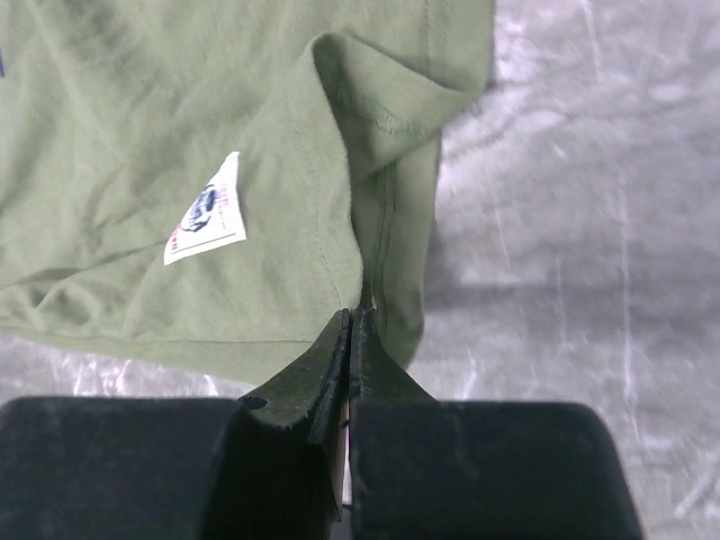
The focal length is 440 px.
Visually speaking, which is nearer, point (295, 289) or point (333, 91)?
point (333, 91)

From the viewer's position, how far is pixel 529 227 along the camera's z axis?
16.8cm

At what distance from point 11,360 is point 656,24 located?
1.290 ft

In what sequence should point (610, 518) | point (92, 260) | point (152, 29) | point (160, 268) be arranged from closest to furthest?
point (610, 518)
point (152, 29)
point (160, 268)
point (92, 260)

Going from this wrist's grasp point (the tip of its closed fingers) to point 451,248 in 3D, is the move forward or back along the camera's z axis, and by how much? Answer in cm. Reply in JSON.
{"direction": "forward", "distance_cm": 3.0}

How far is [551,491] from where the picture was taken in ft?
0.097

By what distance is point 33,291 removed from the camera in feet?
0.800

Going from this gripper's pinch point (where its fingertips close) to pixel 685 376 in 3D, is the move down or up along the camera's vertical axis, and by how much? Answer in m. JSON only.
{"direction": "down", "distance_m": 0.023}

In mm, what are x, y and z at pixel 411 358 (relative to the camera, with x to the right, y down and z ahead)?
(19, 40, 197)

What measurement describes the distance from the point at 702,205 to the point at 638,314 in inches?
1.73

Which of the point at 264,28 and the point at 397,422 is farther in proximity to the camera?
the point at 264,28

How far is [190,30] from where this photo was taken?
0.596 feet

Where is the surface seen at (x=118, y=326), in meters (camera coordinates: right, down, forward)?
(-0.132, 0.031, 0.232)

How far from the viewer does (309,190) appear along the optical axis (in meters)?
0.179

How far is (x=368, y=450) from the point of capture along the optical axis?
3.1 centimetres

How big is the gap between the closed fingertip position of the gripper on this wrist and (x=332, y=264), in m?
0.040

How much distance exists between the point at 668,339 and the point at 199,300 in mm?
196

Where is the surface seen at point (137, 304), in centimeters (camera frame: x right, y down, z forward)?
(-11.5, 1.8, 21.9)

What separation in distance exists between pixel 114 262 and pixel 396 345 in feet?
0.505

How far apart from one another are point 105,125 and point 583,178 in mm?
207

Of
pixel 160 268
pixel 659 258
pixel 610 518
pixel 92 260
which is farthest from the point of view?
pixel 92 260

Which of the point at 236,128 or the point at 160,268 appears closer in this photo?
the point at 236,128

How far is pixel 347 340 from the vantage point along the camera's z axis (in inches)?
4.57

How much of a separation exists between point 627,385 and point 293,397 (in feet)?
0.501

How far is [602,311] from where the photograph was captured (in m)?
0.169

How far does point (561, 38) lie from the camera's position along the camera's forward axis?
146 mm

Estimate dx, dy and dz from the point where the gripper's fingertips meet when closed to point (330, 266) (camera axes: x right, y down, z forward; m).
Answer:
(-0.011, -0.019, 0.036)
